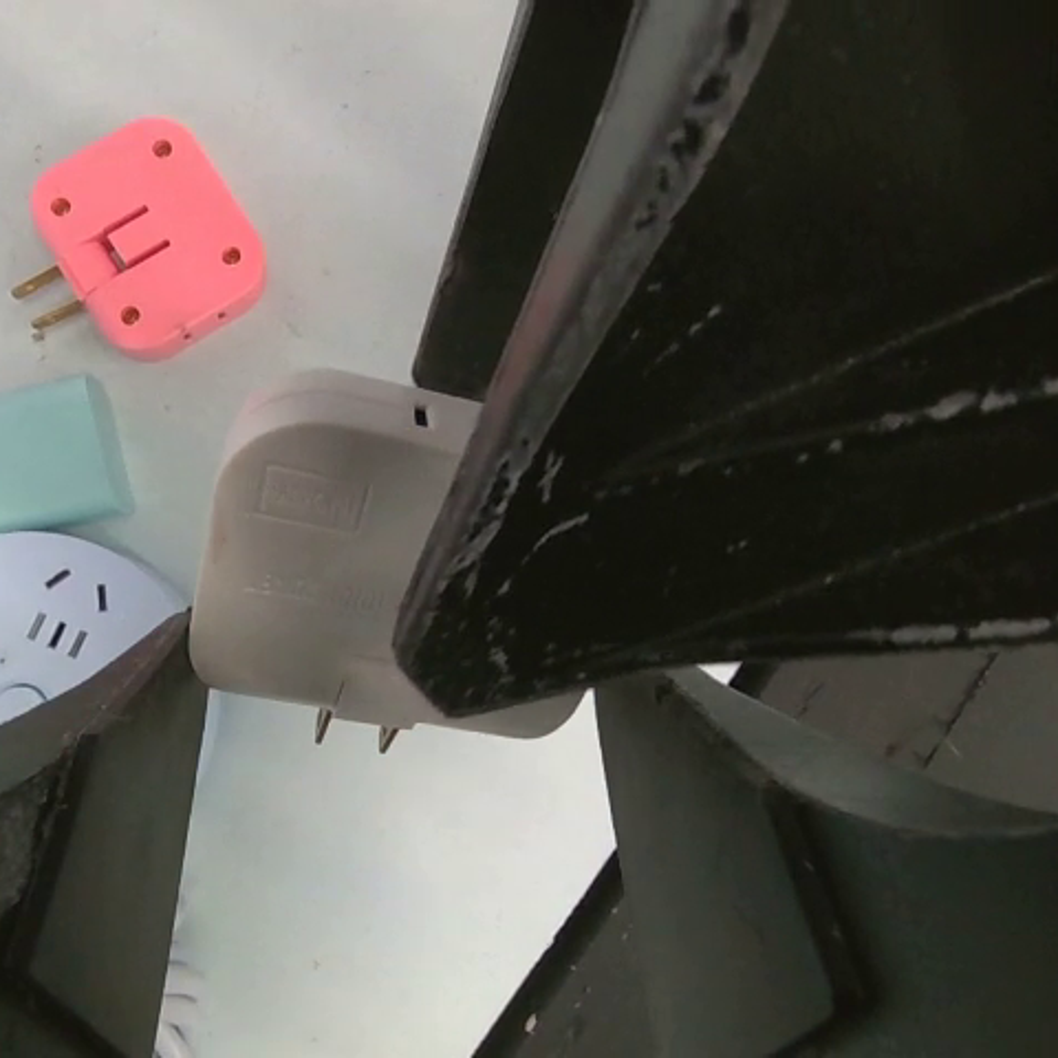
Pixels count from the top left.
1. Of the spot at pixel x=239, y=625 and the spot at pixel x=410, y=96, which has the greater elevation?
the spot at pixel x=239, y=625
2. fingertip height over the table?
127 mm
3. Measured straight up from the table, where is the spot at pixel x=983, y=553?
211 mm
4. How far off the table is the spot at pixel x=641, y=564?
198 mm
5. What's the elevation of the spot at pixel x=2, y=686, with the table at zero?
30 mm
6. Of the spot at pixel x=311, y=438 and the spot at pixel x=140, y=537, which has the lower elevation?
the spot at pixel x=140, y=537
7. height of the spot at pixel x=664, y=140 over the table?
226 mm
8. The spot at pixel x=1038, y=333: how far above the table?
220 mm
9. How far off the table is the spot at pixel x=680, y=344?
213 mm
